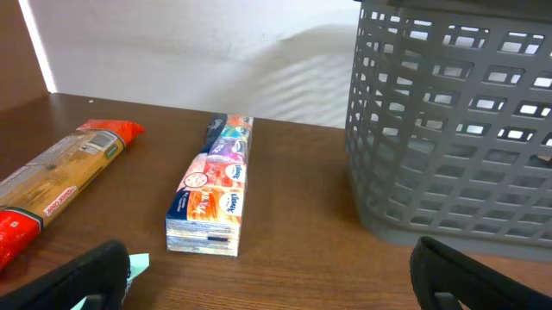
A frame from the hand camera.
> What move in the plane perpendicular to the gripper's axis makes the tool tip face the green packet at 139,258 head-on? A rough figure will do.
Go 12 centimetres left and 11 centimetres down.
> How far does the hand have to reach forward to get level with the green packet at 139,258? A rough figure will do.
The green packet at 139,258: 11 centimetres.
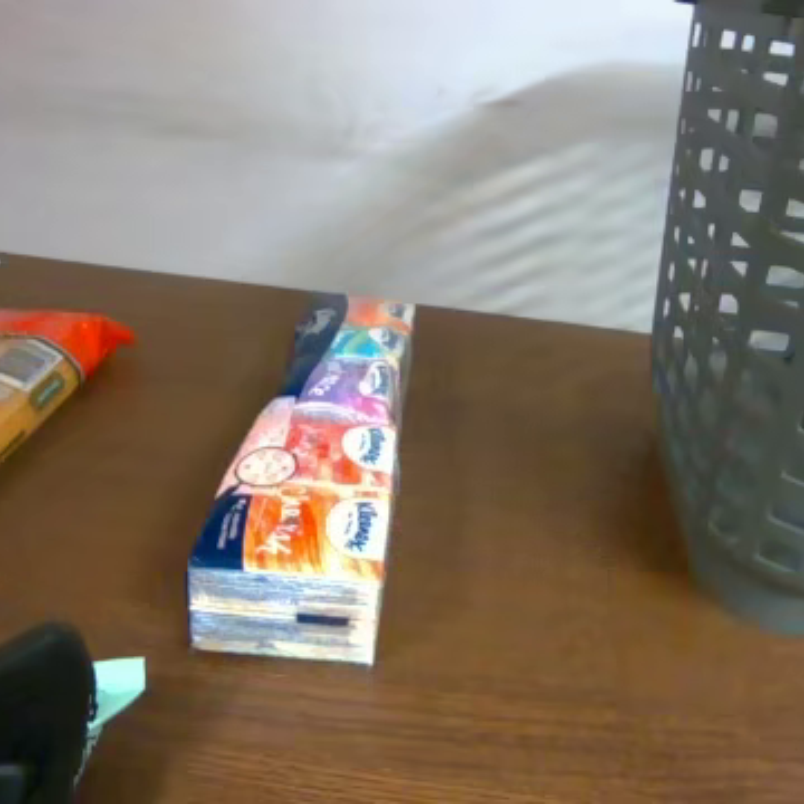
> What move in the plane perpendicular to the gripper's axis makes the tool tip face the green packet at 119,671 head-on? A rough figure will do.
Go 12 centimetres left and 11 centimetres down.
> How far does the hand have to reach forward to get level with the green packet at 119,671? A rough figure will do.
The green packet at 119,671: 11 centimetres.
